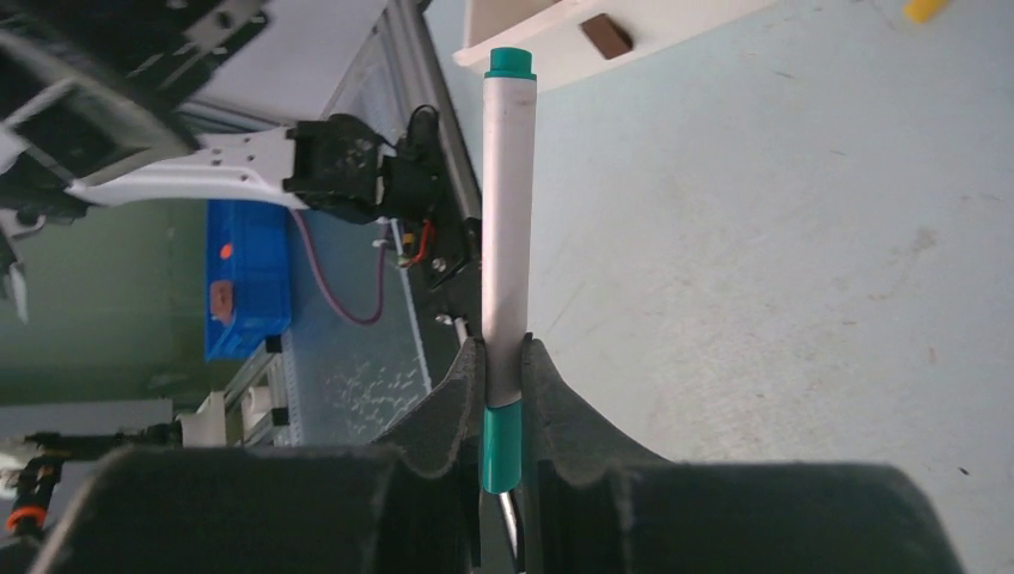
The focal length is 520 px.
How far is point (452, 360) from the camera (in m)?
0.509
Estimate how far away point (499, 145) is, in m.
0.123
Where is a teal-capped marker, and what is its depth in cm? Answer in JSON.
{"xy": [508, 84], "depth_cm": 11.8}
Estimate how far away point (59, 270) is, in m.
1.456
